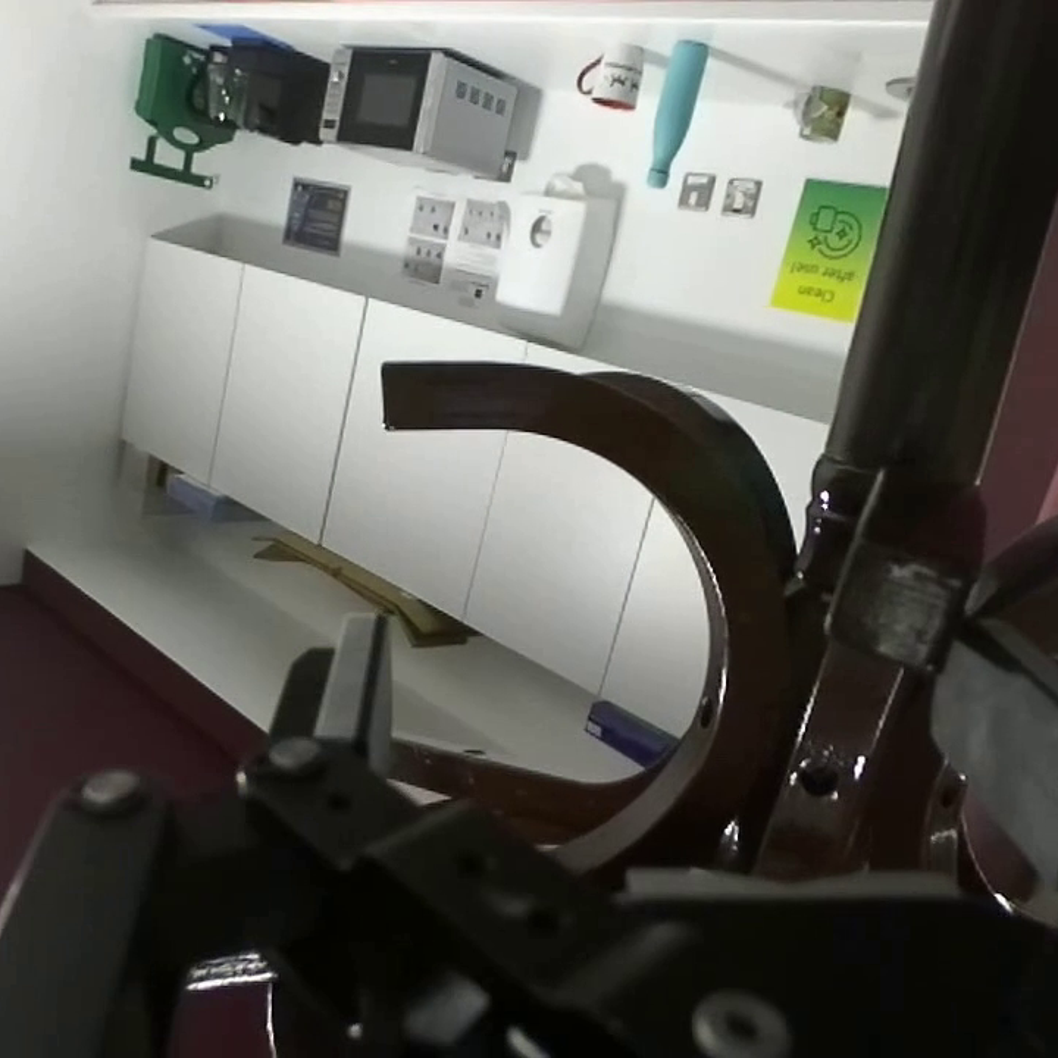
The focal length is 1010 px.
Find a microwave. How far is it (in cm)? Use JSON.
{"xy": [418, 105], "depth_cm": 250.5}
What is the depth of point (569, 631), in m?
2.38
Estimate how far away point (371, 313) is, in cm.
277.3
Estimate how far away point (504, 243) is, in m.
2.72
